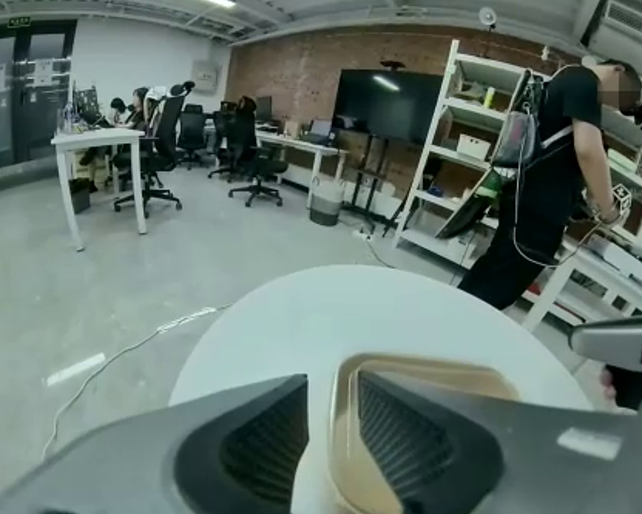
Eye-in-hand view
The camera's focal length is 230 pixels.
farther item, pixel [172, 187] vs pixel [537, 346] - Pixel [172, 187].
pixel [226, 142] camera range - 376 centimetres.
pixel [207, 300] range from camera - 131 centimetres.
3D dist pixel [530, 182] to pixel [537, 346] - 77 centimetres.
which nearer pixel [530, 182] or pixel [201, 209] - Pixel [530, 182].
